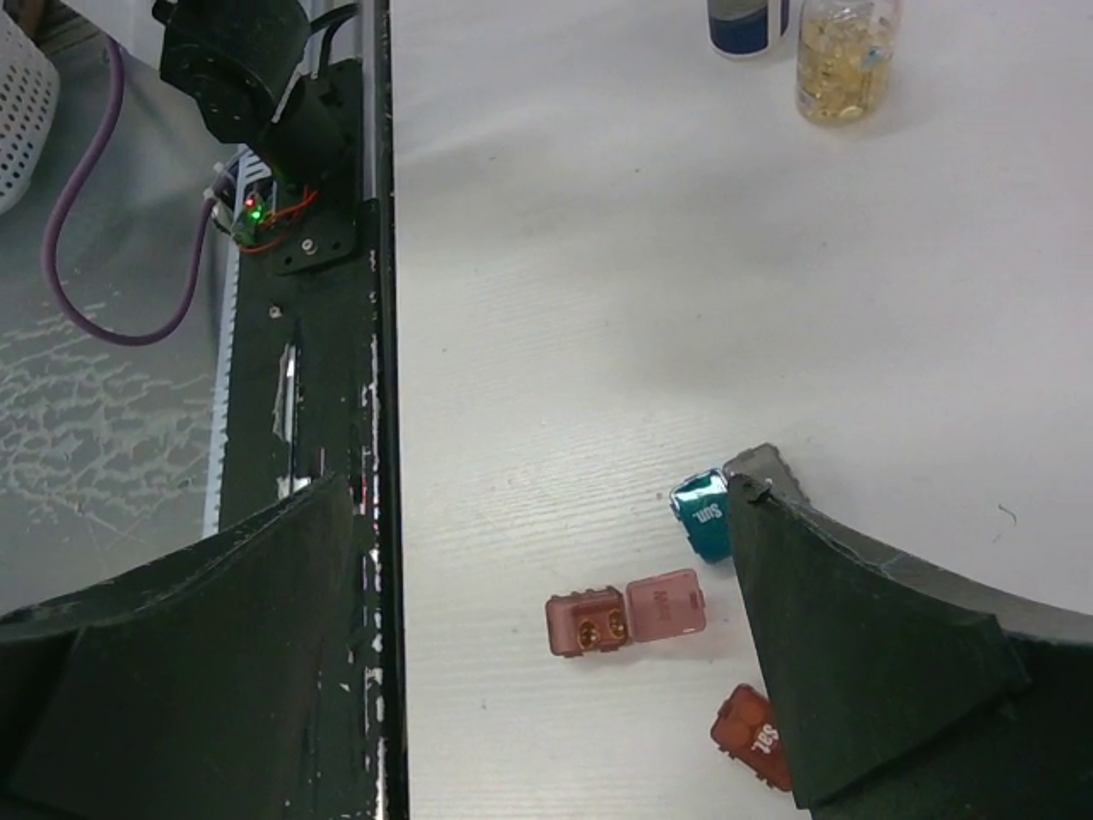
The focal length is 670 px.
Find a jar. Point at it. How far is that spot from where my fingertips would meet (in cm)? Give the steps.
Where the fingertips would meet: pixel (538, 487), depth ≈ 14.9 cm
Jar: pixel (847, 35), depth ≈ 35.4 cm
Forward = object depth - fingertip depth = 35.4 - 14.9 = 20.5 cm
Right of the fingertips ≈ 16.4 cm
Down from the fingertips ≈ -21.9 cm
Straight-line distance = √(forward² + right² + down²) = √(20.5² + 16.4² + (-21.9)²) = 34.2 cm
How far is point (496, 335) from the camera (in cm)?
41.7
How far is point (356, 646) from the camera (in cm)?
37.0
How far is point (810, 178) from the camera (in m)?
0.391
